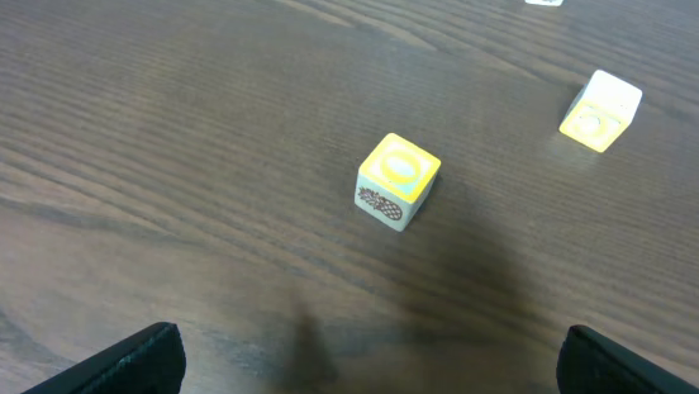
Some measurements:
Question: Under 8 cm from the camera, the yellow block at (398, 180)?
Answer: No

Question: What distance is the spot at pixel (269, 147) from the camera at? No need to be exact. Answer in a sentence.
Answer: The spot at pixel (269, 147) lies at roughly 23 cm from the camera.

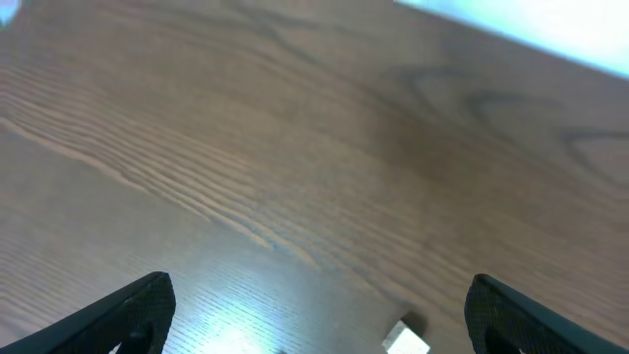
Question: Under 20 cm from the camera, the pale block at (405, 340)?
Answer: No

Question: What distance is the spot at pixel (205, 40) from the camera at? No need to be exact. Answer in a sentence.
Answer: The spot at pixel (205, 40) lies at roughly 41 cm from the camera.

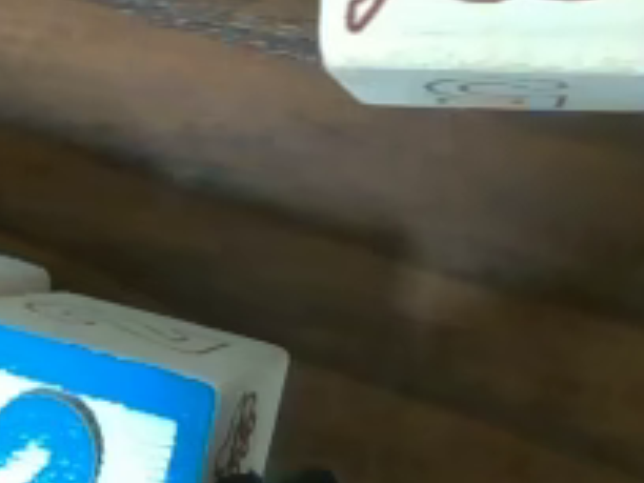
Question: Under 17 cm from the camera, the spot at pixel (528, 83)?
Answer: Yes

Question: What distance is the spot at pixel (225, 453) from the camera at? No need to be exact. Answer in a sentence.
Answer: The spot at pixel (225, 453) lies at roughly 10 cm from the camera.

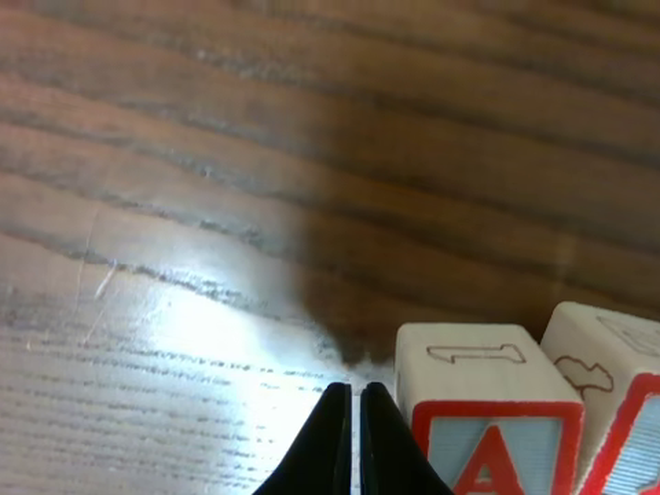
Question: Under 4.3 cm from the camera, the block at (494, 429)?
Answer: No

Question: What distance is the spot at pixel (411, 176) from the camera at? No need to be exact. Answer in a sentence.
Answer: The spot at pixel (411, 176) lies at roughly 9 cm from the camera.

